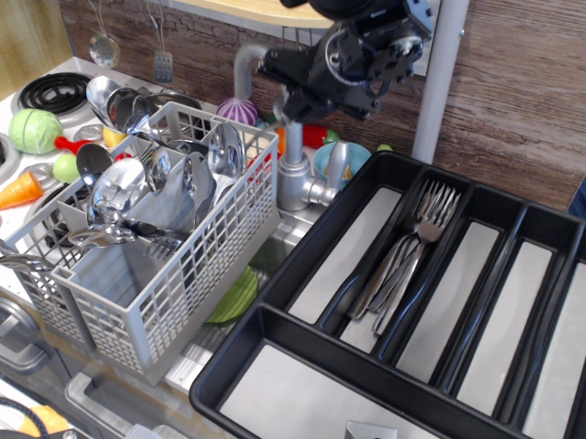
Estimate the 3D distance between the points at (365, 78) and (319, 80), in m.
0.05
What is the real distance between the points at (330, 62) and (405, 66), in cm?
5.4
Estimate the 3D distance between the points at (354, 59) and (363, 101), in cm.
8.1
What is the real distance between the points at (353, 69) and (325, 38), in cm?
6.2
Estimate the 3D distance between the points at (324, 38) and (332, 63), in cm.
4.7
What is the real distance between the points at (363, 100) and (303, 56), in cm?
6.1
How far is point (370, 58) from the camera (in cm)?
36.9
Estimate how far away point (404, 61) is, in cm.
36.4
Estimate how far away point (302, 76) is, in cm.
43.8
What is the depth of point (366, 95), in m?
0.46
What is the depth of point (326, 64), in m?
0.40
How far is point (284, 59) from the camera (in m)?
0.43
